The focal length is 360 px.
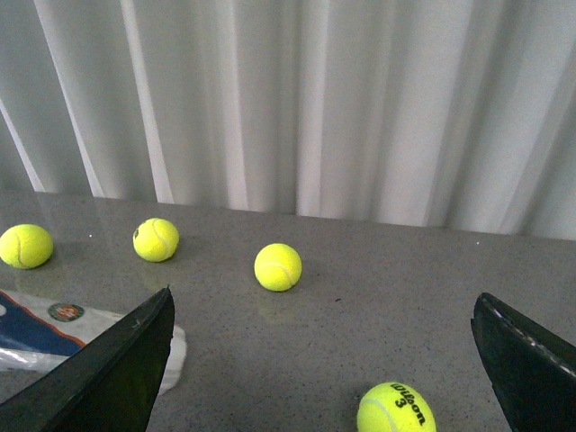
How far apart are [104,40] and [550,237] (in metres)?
0.885

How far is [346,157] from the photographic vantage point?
2.121 feet

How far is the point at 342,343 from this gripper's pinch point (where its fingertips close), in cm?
36.9

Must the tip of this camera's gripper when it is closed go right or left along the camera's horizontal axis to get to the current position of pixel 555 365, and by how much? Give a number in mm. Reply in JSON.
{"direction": "right", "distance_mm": 46}

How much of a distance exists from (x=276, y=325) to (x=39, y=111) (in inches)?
23.50

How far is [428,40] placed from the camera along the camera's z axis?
20.58 inches

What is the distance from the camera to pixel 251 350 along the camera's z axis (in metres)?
0.430

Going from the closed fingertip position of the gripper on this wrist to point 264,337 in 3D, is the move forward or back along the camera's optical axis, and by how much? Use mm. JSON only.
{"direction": "forward", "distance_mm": 347}

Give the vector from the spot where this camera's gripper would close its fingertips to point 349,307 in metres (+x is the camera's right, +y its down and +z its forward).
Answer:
(0.077, 0.098, 0.394)

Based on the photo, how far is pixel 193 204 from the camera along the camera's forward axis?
0.754 meters

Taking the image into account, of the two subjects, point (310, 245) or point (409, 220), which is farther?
point (409, 220)

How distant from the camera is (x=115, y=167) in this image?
2.352ft

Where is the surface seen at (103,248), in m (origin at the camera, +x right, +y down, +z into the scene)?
(-0.311, 0.048, 0.598)

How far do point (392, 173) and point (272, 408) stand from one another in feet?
1.474

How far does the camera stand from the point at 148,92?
0.603 meters

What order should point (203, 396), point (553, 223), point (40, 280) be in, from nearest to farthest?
point (203, 396), point (40, 280), point (553, 223)

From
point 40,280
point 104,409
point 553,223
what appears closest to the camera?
point 104,409

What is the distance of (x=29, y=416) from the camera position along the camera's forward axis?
0.059 metres

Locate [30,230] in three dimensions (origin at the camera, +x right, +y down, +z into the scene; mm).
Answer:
(-388, 16, 533)

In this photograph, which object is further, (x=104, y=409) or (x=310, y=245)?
(x=310, y=245)

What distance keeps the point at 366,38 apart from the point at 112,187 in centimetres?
55.8

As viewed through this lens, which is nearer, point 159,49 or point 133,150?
point 159,49

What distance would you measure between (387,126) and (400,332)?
346mm

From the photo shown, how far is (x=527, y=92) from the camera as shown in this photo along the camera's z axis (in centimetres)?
54.2

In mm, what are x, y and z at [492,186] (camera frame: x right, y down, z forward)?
(364, -60, 634)

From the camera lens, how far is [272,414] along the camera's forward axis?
0.363 meters

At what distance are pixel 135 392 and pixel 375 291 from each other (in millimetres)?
475
